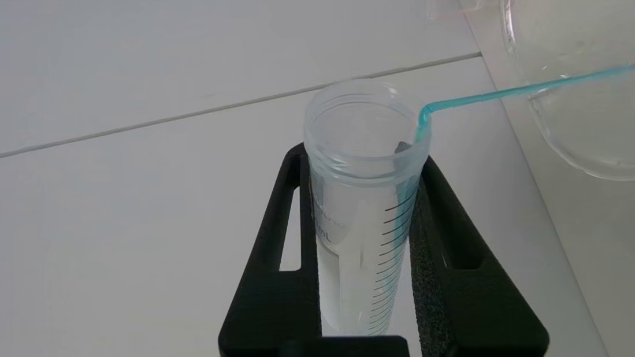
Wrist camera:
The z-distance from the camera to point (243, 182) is 36.1 cm.
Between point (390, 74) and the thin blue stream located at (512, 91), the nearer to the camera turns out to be the thin blue stream located at (512, 91).
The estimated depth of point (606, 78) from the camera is 22.8 cm.
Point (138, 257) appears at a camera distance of 35.0 cm.
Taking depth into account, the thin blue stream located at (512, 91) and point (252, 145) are 24.8 cm apart.
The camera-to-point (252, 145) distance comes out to 37.2 cm.
